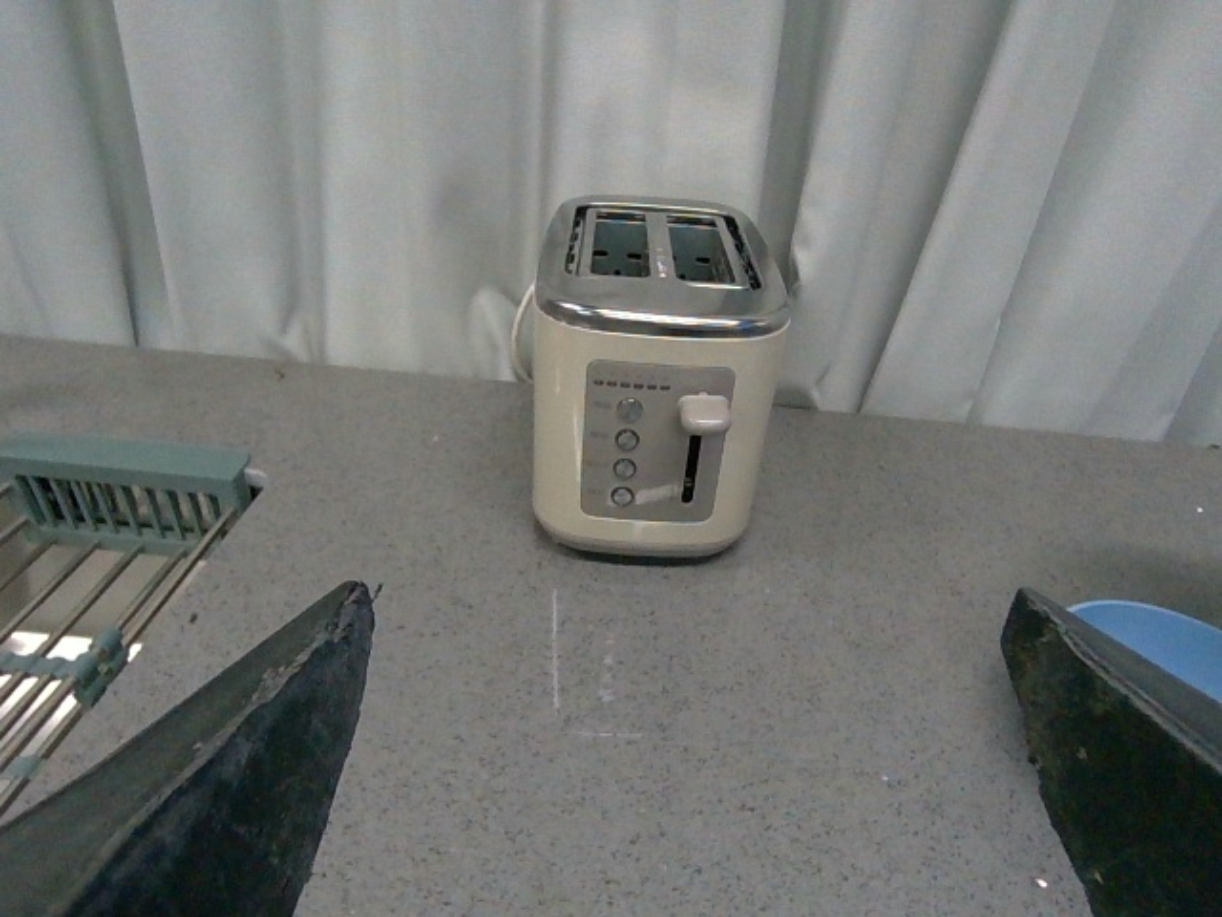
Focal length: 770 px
Query: Straight-line distance, the blue bowl near [1177, 640] to the cream toaster near [659, 316] (cm)? Tell me briefly.
Result: About 34.7 cm.
Query: Planning a pinch grasp: is the cream toaster narrower than the 20 cm finger gap?
Result: yes
